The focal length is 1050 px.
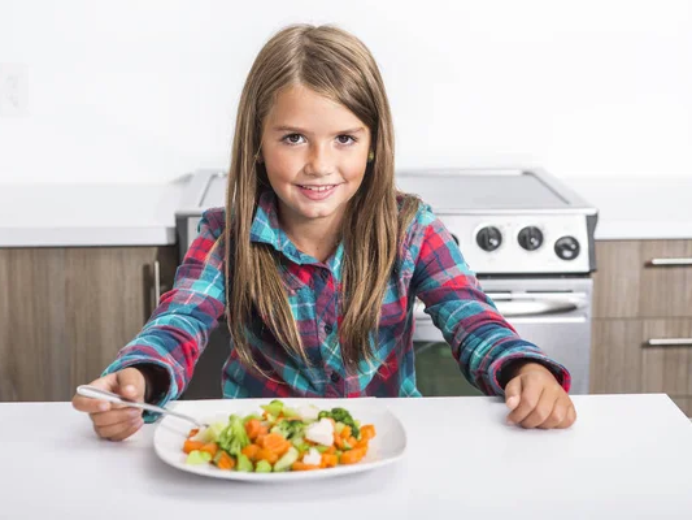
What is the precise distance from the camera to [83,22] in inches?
103

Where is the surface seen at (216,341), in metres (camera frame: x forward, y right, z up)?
(2.25, -0.28, -0.17)

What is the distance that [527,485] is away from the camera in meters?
1.00

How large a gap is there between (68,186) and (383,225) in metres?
1.39

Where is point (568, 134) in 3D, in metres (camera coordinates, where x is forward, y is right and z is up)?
(2.73, 0.58, 0.32)

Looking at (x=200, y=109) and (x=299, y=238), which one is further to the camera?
(x=200, y=109)

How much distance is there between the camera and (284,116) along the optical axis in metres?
1.42

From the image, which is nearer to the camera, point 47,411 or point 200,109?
point 47,411

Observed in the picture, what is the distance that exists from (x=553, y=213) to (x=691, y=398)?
55cm

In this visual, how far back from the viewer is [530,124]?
8.95 ft

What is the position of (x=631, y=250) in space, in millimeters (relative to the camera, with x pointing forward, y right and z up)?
(2269, 614, 21)

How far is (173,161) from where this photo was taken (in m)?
2.71

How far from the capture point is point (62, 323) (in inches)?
89.0

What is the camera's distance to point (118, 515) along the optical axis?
0.94 meters

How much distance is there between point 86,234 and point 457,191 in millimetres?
851

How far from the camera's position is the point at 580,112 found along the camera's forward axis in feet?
8.93

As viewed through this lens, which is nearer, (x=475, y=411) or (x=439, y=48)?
(x=475, y=411)

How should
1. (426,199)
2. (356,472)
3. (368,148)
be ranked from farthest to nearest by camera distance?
1. (426,199)
2. (368,148)
3. (356,472)

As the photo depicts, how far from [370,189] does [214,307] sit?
285 millimetres

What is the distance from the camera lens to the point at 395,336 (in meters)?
1.60

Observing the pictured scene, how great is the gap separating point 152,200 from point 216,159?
289 millimetres

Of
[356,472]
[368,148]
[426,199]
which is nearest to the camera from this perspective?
[356,472]

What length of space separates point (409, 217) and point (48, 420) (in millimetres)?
620
